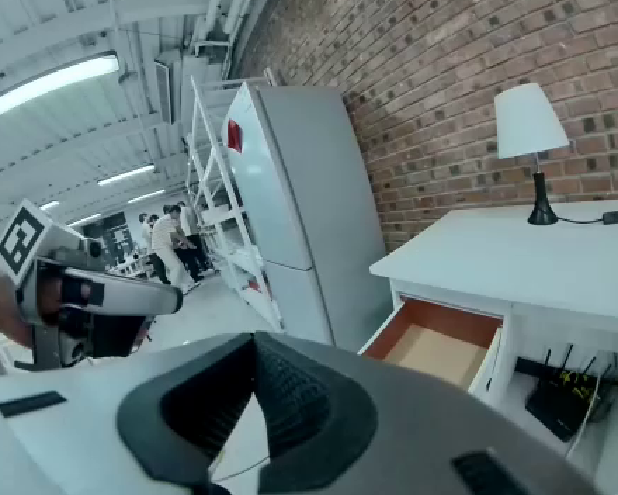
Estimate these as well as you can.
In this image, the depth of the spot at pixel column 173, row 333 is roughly 1.93 m.
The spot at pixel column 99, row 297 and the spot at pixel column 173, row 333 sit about 2.42 m from each other.
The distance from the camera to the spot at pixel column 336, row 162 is 1.01 m.
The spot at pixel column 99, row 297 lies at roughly 0.11 m from the camera.
